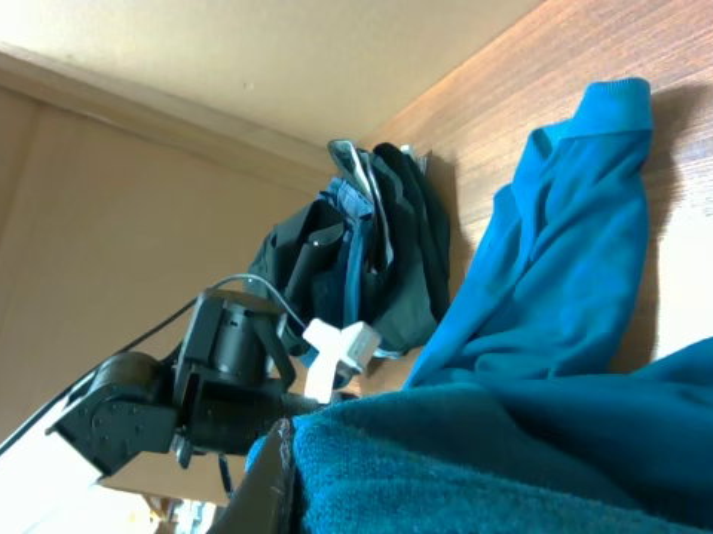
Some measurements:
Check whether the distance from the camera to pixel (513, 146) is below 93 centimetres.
yep

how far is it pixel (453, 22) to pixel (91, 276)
A straight line from pixel (453, 22) to pixel (91, 276) would be 79.8 centimetres long.

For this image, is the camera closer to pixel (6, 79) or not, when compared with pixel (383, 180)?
nope

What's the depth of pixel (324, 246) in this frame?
Pixel (324, 246) is at a depth of 57.8 centimetres.

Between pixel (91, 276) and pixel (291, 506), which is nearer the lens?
Of the two, pixel (291, 506) and pixel (91, 276), the one nearest the camera is pixel (291, 506).

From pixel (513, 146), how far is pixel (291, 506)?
Measured point to point, pixel (513, 146) and pixel (291, 506) are 49.1 centimetres apart.

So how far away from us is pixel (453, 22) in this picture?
From the lens, pixel (453, 22) is about 57.7 centimetres away.

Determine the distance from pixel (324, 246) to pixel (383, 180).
A string stretched from pixel (324, 246) to pixel (383, 180) would measure 11.3 centimetres.

